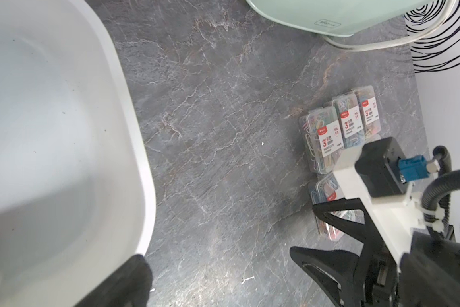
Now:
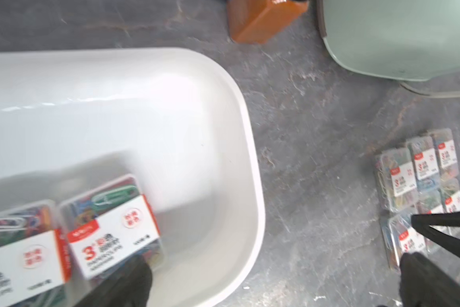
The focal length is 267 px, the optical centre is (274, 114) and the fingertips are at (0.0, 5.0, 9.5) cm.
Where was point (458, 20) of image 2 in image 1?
out of view
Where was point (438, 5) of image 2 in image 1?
out of view
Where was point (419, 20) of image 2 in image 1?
out of view
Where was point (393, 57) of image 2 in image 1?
[314, 1]
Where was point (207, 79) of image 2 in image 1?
[46, 5]
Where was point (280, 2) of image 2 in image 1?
out of view
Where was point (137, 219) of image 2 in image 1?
out of view
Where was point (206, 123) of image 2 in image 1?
[67, 80]
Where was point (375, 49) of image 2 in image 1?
out of view
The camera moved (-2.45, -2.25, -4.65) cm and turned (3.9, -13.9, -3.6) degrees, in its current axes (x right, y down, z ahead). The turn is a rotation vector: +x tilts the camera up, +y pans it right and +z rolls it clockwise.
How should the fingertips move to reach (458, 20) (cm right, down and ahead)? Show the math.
Same point in image 1: out of view, so can't triangulate
Depth by eye ≈ 22.8 cm
Right of the camera ≈ 15.8 cm
Down from the camera ≈ -7.5 cm
From the fingertips = (right, down, depth) - fingertips = (15.8, -7.5, 22.8) - (0.0, 5.0, 9.5) = (15.8, -12.5, 13.3) cm
Between the fingers? no
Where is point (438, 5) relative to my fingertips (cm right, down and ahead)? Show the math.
Same point in image 1: out of view, so can't triangulate
Depth by eye ≈ 21.9 cm
Right of the camera ≈ 13.5 cm
Down from the camera ≈ -8.4 cm
From the fingertips = (right, down, depth) - fingertips = (13.5, -8.4, 21.9) - (0.0, 5.0, 9.5) = (13.5, -13.4, 12.4) cm
Between the fingers? no
